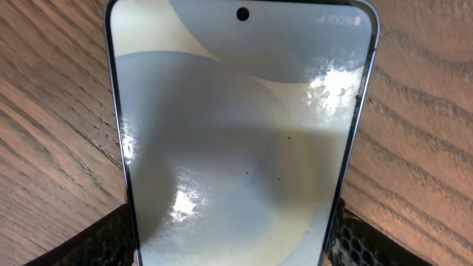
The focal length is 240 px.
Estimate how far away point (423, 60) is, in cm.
7.9
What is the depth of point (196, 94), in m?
0.071
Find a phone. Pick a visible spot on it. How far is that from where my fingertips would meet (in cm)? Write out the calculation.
Where the fingertips would meet: at (234, 218), depth ~ 9.5 cm
Phone: at (240, 73), depth ~ 6.9 cm
Forward = object depth - fingertip depth = 6.9 - 9.5 = -2.6 cm
Right of the fingertips ~ 0.2 cm
Down from the fingertips ~ -5.1 cm
Straight-line distance = sqrt(forward**2 + right**2 + down**2) = sqrt((-2.6)**2 + 0.2**2 + (-5.1)**2) = 5.7 cm
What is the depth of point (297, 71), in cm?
6.8
